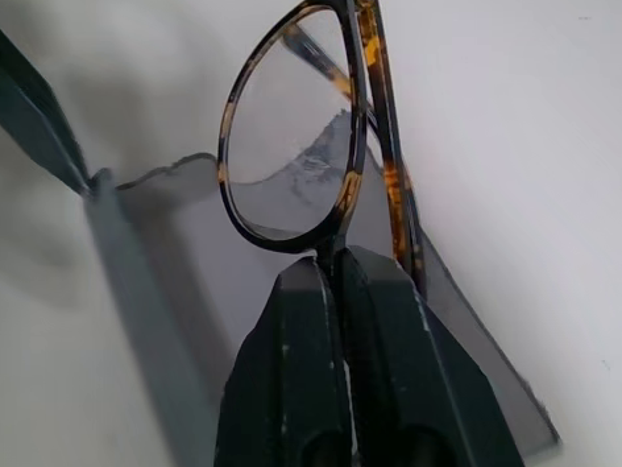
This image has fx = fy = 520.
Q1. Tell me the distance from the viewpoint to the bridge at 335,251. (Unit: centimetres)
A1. about 9.8 cm

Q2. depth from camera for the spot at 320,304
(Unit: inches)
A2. about 3.0 in

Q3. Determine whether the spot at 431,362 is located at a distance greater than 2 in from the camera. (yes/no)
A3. yes

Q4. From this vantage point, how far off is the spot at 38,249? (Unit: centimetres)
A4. about 20.0 cm

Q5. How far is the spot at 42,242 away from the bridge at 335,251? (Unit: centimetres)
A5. about 15.2 cm

